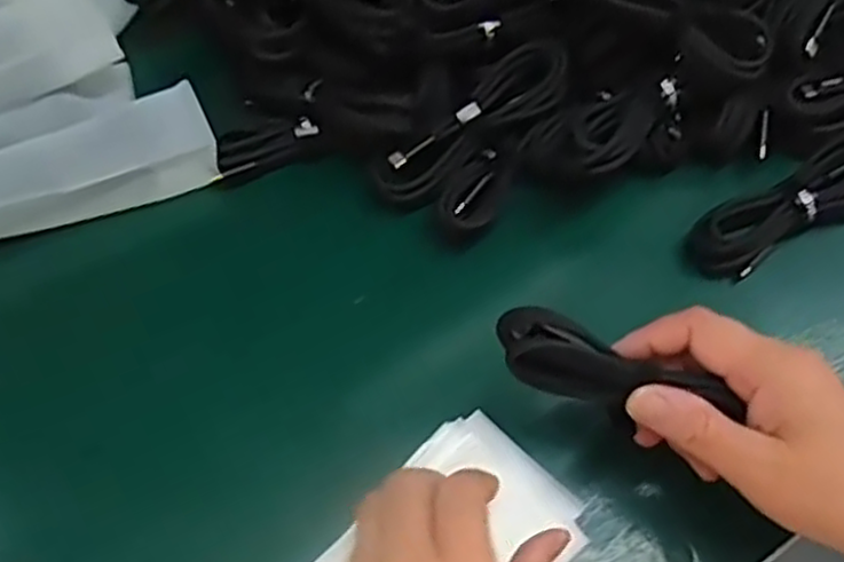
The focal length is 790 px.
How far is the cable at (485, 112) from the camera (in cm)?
41.2
